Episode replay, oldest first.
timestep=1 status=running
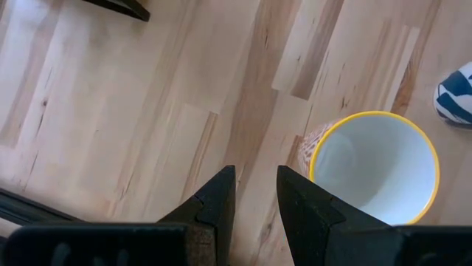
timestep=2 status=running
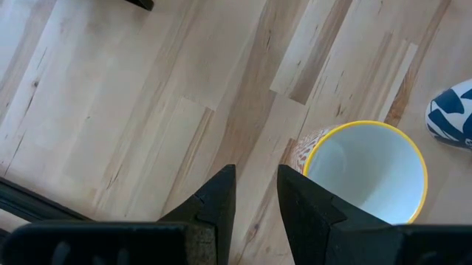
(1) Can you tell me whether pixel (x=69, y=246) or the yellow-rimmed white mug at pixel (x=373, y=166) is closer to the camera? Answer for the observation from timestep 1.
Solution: Pixel (x=69, y=246).
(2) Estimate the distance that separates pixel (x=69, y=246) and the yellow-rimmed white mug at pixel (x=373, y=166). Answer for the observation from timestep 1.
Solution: 0.285 m.
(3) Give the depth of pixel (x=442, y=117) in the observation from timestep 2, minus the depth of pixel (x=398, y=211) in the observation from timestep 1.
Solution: 0.062 m.
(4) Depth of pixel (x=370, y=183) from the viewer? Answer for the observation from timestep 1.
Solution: 0.261 m.
